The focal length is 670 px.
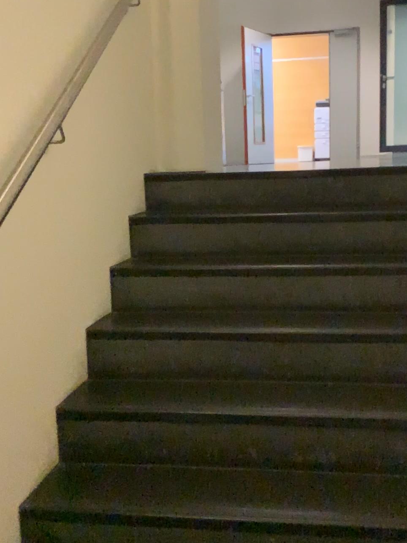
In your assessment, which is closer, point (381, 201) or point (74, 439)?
point (74, 439)

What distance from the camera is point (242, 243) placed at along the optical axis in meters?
2.60

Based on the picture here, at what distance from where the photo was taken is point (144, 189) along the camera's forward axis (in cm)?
291

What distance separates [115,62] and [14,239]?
41.8 inches

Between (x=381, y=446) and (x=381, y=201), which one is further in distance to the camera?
(x=381, y=201)

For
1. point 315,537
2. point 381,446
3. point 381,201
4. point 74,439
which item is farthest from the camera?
point 381,201

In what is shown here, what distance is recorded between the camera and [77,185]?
2195mm

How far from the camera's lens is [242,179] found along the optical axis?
114 inches

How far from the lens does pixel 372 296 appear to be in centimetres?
232

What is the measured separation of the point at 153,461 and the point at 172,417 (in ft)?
0.44

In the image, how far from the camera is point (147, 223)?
2790mm

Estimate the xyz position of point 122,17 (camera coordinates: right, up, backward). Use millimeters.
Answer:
(-312, 972, -2555)

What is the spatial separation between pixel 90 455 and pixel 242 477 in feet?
1.51

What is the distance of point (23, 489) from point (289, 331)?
0.96m

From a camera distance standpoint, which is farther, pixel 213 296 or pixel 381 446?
pixel 213 296

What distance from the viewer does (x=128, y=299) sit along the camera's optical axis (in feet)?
8.09

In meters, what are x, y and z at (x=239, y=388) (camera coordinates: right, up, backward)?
(0.11, -0.37, -2.14)

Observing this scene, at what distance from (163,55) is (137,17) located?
0.40 metres

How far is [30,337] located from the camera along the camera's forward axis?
6.04ft

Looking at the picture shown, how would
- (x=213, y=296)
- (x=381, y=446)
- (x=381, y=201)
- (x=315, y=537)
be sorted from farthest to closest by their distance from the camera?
1. (x=381, y=201)
2. (x=213, y=296)
3. (x=381, y=446)
4. (x=315, y=537)

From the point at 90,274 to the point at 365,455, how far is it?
1.07m

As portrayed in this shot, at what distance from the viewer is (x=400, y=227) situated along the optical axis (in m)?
2.55

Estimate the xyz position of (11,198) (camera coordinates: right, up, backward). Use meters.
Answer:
(-0.47, 0.18, -1.65)
